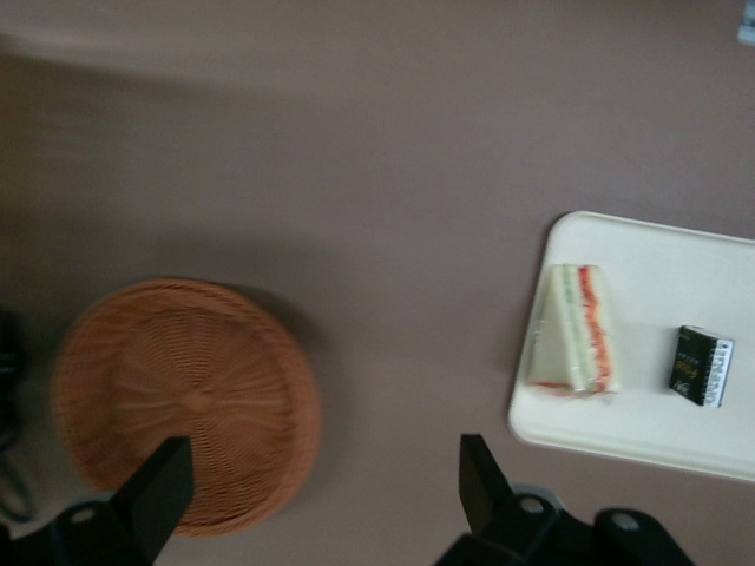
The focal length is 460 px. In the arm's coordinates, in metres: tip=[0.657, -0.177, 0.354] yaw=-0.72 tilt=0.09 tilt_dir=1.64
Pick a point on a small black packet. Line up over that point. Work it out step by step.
Small black packet: pixel (701, 366)
Spot straight below the gripper: (387, 302)
Offset right in the picture ~ 0.319 m
Offset up in the picture ~ -0.061 m
Picture right, in the arm's axes = (cos(yaw), sin(yaw)) = (cos(-0.72), sin(-0.72)) = (0.752, -0.659)
Picture up, in the arm's axes = (-sin(yaw), cos(yaw)) = (0.659, 0.752)
Move = offset right * picture right + offset up * picture up = 0.319 * (0.752, -0.659) + (-0.061) * (0.659, 0.752) = (0.200, -0.256) m
Target = tip + move = (0.657, -0.177) + (0.200, -0.256) = (0.857, -0.433) m
Length of the move = sqrt(0.200**2 + (-0.256)**2) = 0.325 m
Already lined up (within 0.02 m)? 0.325 >= 0.02, so no
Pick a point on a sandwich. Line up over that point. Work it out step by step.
Sandwich: pixel (575, 330)
Spot straight below the gripper: (387, 302)
Offset right in the picture ~ 0.183 m
Offset up in the picture ~ -0.019 m
Picture right, in the arm's axes = (cos(yaw), sin(yaw)) = (cos(-0.72), sin(-0.72)) = (0.752, -0.659)
Picture up, in the arm's axes = (-sin(yaw), cos(yaw)) = (0.659, 0.752)
Move = offset right * picture right + offset up * picture up = 0.183 * (0.752, -0.659) + (-0.019) * (0.659, 0.752) = (0.125, -0.135) m
Target = tip + move = (0.657, -0.177) + (0.125, -0.135) = (0.782, -0.312) m
Length of the move = sqrt(0.125**2 + (-0.135)**2) = 0.184 m
Already lined up (within 0.02 m)? 0.184 >= 0.02, so no
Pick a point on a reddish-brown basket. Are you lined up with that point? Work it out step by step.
Reddish-brown basket: pixel (189, 395)
Spot straight below the gripper: (387, 302)
Offset right in the picture ~ -0.232 m
Offset up in the picture ~ -0.108 m
Picture right, in the arm's axes = (cos(yaw), sin(yaw)) = (cos(-0.72), sin(-0.72)) = (0.752, -0.659)
Picture up, in the arm's axes = (-sin(yaw), cos(yaw)) = (0.659, 0.752)
Move = offset right * picture right + offset up * picture up = -0.232 * (0.752, -0.659) + (-0.108) * (0.659, 0.752) = (-0.246, 0.072) m
Target = tip + move = (0.657, -0.177) + (-0.246, 0.072) = (0.411, -0.105) m
Length of the move = sqrt((-0.246)**2 + 0.072**2) = 0.256 m
Lined up (within 0.02 m)? 0.256 >= 0.02, so no
